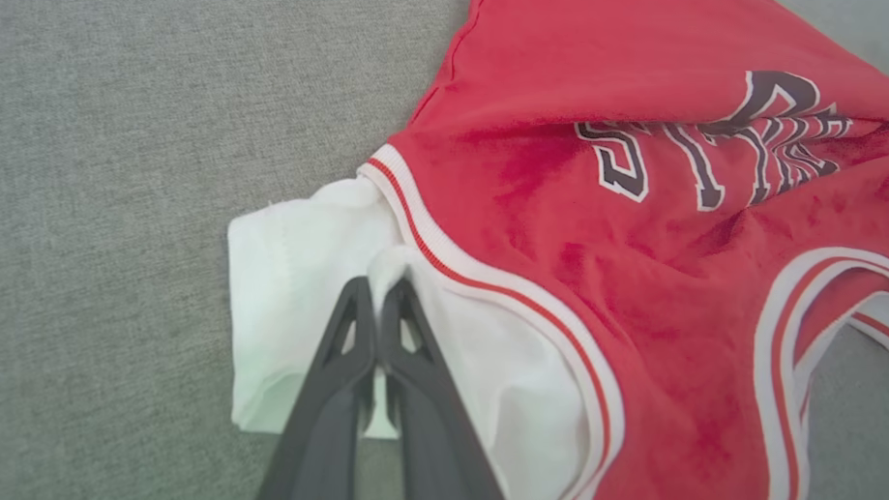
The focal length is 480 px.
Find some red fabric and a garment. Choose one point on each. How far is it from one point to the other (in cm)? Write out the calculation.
Red fabric: at (616, 33), depth ~ 23.2 cm
Garment: at (664, 194), depth ~ 17.8 cm
Difference across the image ~ 8.2 cm
Depth difference = 23.2 - 17.8 = 5.4 cm
Distance = sqrt(difference across the image**2 + depth difference**2) = sqrt(8.2**2 + 5.4**2) = 9.8 cm
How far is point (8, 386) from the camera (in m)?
0.123
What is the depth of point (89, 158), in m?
0.155
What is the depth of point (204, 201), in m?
0.156
